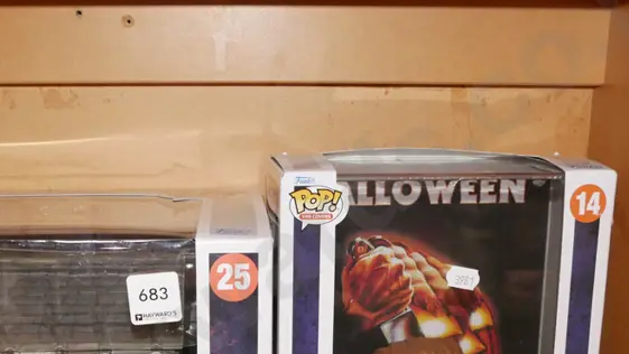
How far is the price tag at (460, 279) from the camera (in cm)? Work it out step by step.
Edge pixels: (445, 275), (479, 281)
Real size ≈ 2.0 cm
Size in the image = √((479 − 445)² + (281 − 275)²) = 35 px
Focal length ≈ 930 px
Distance = focal length × real size / size in the image = 930 × 2.0 / 35 = 53.1 cm
